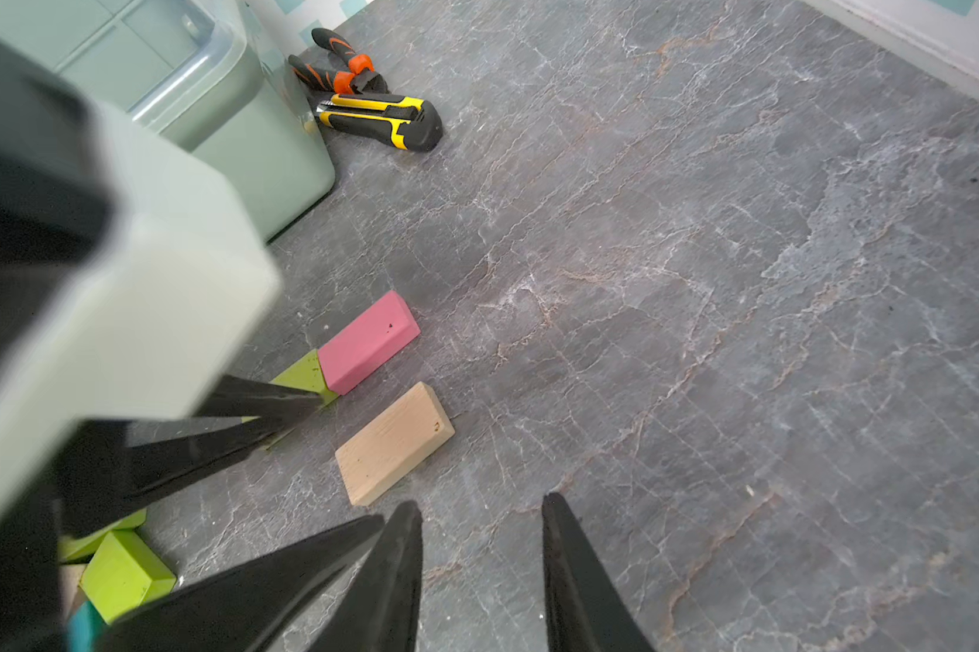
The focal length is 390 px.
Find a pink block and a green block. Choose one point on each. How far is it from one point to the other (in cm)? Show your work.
Pink block: pixel (384, 328), depth ≈ 23.0 cm
Green block: pixel (127, 577), depth ≈ 22.9 cm
Difference in the image plane ≈ 20.2 cm
Depth difference = 23.0 − 22.9 = 0.1 cm
Distance = √(difference in the image plane² + depth difference²) = √(20.2² + 0.1²) = 20.2 cm
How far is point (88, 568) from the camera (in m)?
0.242
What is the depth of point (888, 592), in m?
0.128
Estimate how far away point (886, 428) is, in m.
0.144
